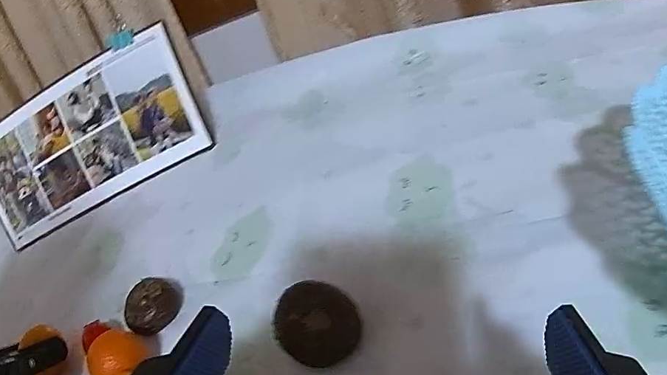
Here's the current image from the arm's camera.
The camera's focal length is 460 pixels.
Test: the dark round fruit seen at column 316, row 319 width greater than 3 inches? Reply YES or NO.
NO
